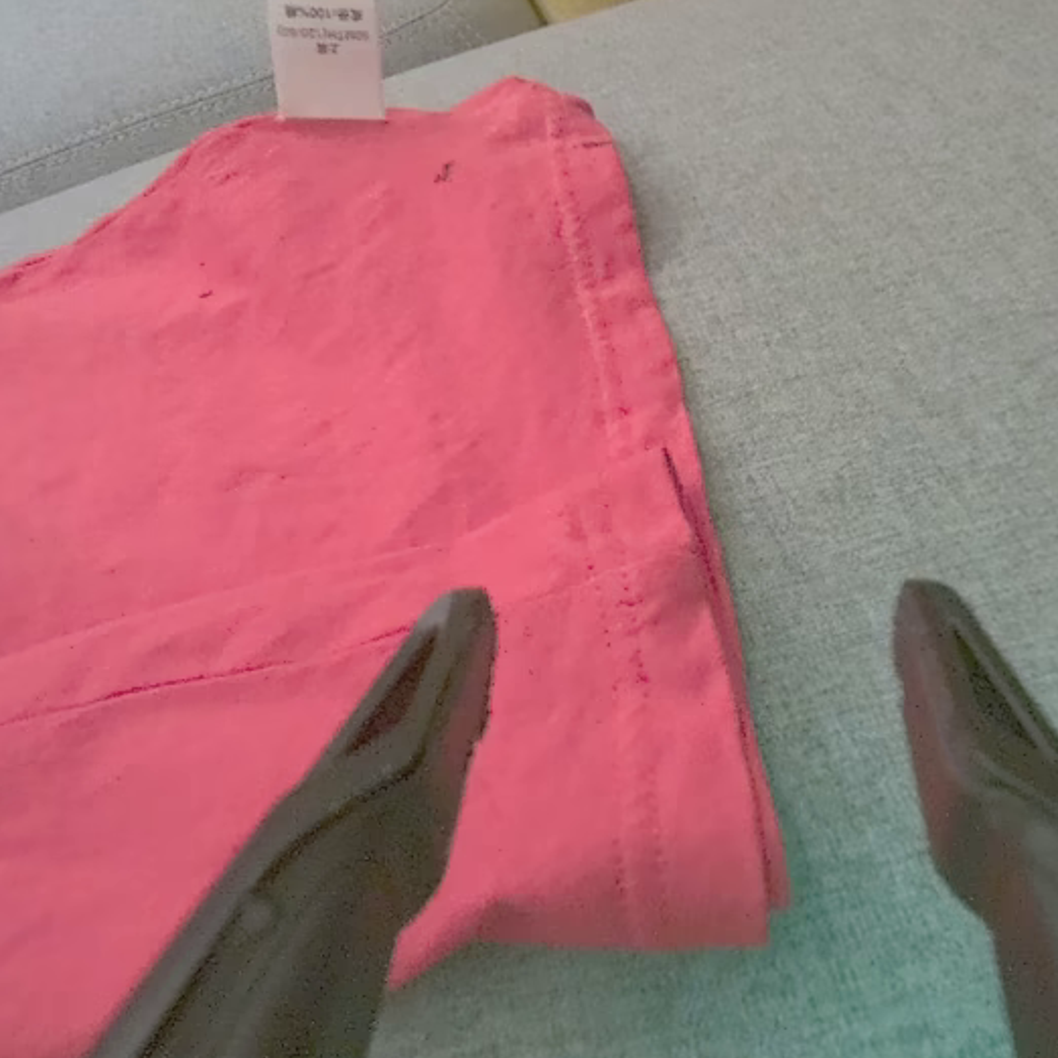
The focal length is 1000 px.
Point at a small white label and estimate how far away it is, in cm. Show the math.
Pixel: (321, 13)
Edge pixels: (271, 53), (379, 47)
Apparent size = √((379 − 271)² + (53 − 47)²) = 108 px
Actual size ≈ 2.6 cm
Depth = focal length × actual size / apparent size = 1000 × 2.6 / 108 = 24.1 cm
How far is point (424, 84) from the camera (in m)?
0.353
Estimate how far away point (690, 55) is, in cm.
31.1
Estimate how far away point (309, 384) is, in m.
0.218
